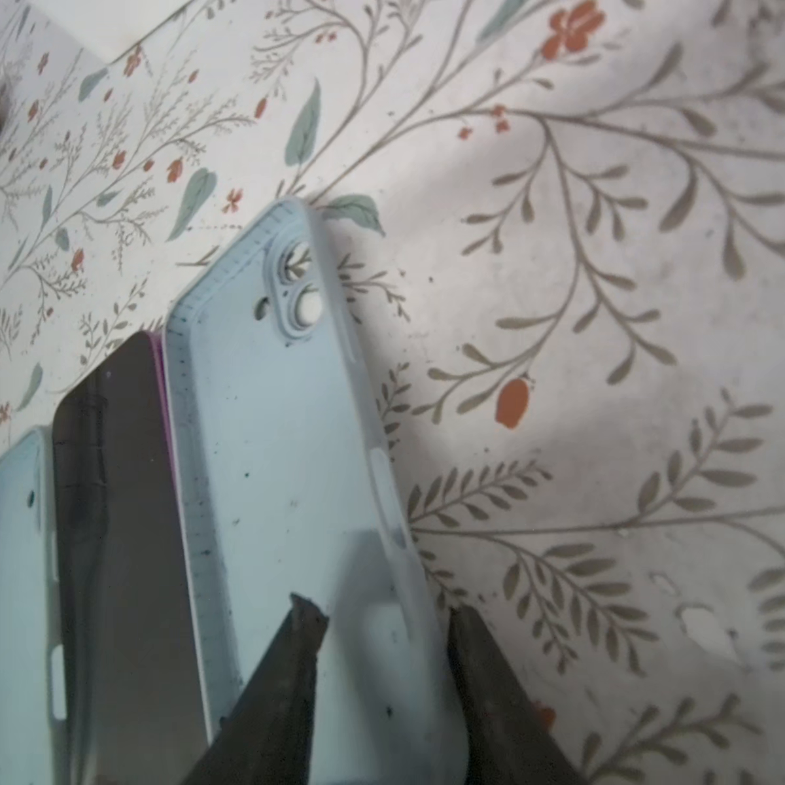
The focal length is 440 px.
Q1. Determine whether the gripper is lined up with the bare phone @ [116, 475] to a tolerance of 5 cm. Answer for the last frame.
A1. No.

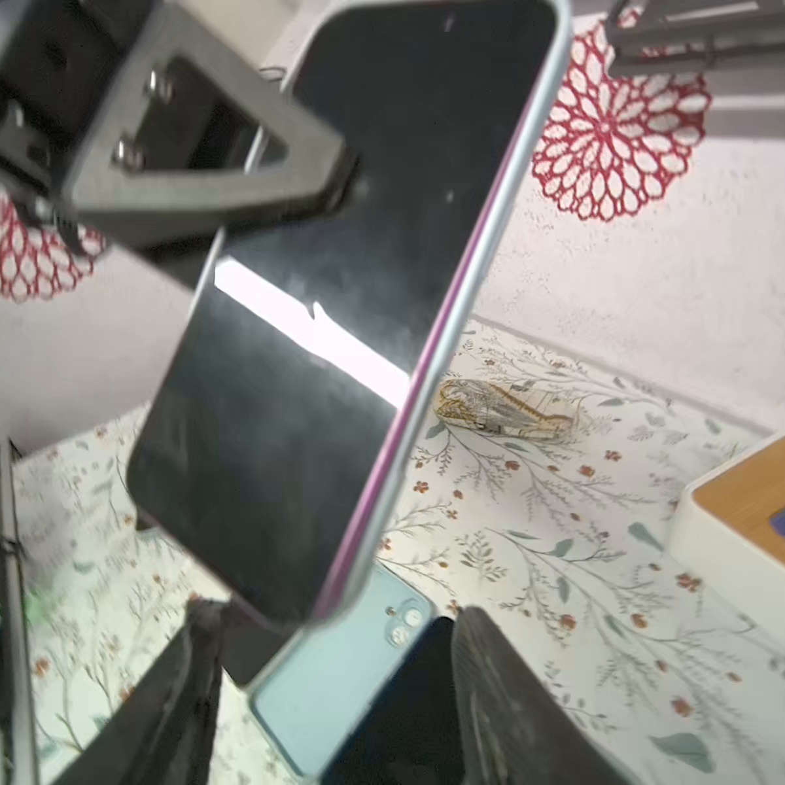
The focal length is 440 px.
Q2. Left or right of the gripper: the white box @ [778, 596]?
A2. right

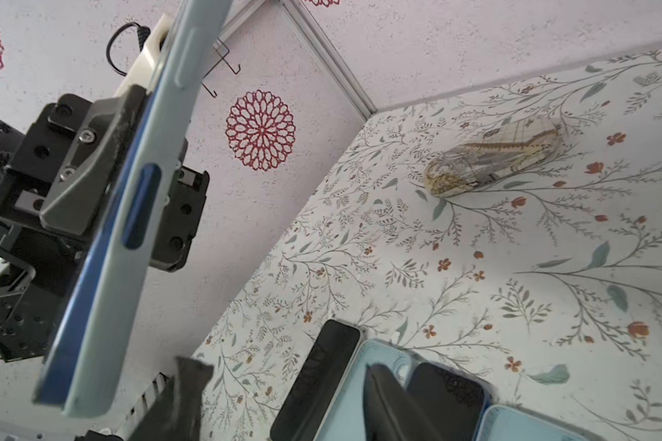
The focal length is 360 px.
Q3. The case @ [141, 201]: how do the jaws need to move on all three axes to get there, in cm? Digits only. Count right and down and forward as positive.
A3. [-3.7, -3.9, 2.2]

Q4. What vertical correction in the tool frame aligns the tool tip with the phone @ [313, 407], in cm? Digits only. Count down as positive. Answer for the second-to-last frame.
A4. -3.5

